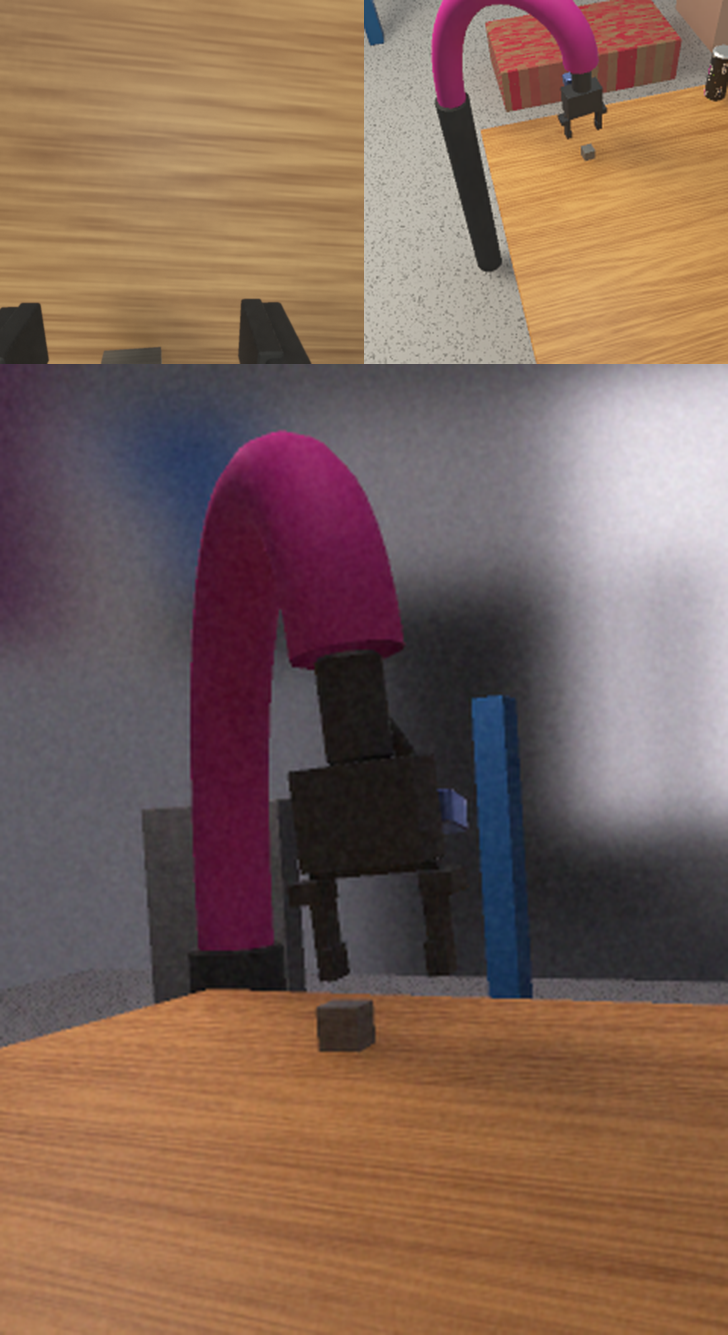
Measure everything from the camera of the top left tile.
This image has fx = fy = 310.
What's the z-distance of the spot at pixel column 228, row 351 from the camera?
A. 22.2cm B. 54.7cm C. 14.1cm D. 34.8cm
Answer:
C
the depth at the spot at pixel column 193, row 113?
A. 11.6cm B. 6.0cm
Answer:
A
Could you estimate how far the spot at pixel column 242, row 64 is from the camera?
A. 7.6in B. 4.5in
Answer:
B
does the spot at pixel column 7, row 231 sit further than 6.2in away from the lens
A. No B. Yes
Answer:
A
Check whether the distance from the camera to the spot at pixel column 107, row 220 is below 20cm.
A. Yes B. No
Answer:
A
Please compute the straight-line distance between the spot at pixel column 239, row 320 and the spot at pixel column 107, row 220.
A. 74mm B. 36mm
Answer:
A
